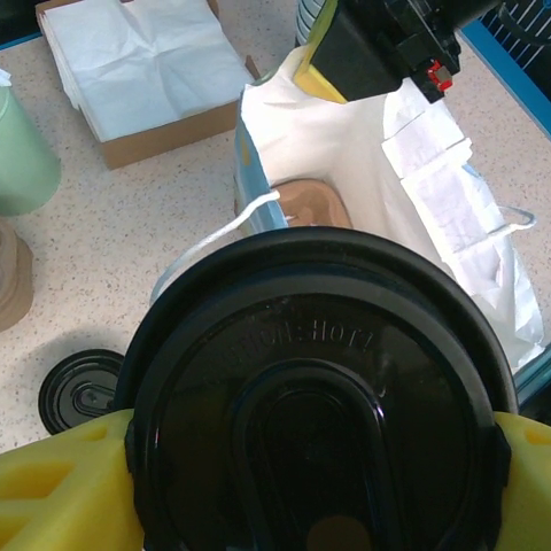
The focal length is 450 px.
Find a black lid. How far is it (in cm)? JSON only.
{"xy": [312, 404], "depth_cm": 8.5}
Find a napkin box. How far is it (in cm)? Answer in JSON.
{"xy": [121, 152], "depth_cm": 51.6}
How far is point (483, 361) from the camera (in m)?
0.094
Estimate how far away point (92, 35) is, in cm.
53.8
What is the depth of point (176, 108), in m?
0.529
